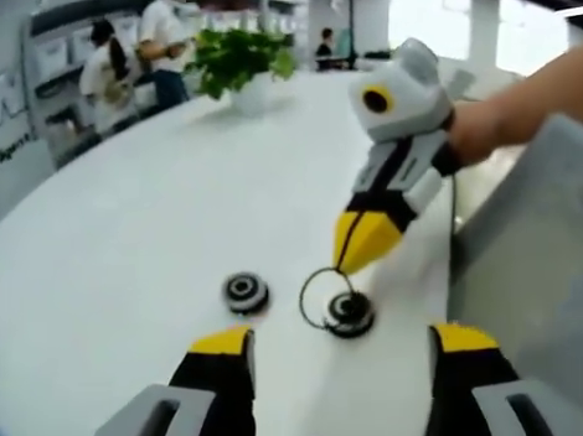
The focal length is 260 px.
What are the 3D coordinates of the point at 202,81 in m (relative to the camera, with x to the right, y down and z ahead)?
(-0.293, -0.418, 0.714)

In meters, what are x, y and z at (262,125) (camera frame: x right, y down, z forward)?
(-0.083, -0.243, 0.670)

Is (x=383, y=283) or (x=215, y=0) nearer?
(x=383, y=283)

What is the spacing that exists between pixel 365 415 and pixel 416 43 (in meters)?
0.28

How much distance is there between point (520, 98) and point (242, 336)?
11.85 inches

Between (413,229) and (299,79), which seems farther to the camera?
(299,79)

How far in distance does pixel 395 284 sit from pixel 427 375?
0.10 m

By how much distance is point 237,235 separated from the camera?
0.32m

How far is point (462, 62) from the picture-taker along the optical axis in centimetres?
331.5

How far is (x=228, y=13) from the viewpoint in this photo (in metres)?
2.24

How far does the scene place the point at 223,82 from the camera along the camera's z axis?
2.346ft

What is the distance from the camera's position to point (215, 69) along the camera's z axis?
0.69 metres

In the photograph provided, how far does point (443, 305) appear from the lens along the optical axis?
20.3 cm

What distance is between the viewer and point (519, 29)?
233.0 centimetres

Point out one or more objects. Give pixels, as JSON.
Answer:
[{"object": "ring", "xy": [318, 297]}]

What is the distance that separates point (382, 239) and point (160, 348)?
0.22m

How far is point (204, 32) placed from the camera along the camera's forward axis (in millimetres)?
643

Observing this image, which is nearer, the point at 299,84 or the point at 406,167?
the point at 406,167
